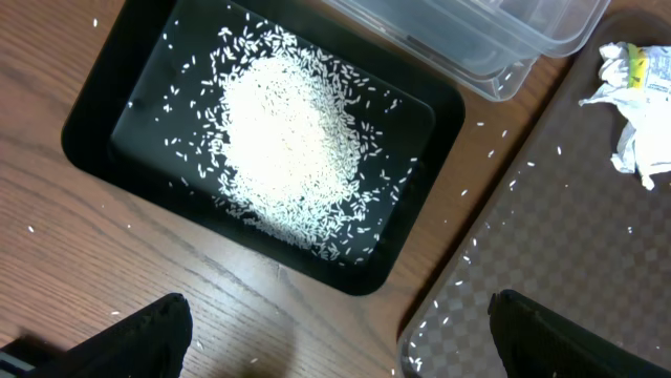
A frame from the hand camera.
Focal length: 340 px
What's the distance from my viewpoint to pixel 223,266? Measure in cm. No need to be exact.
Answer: 30 cm
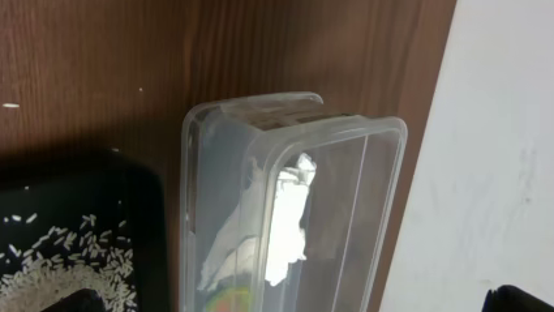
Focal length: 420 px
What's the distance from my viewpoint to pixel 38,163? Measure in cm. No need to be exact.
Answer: 26 cm
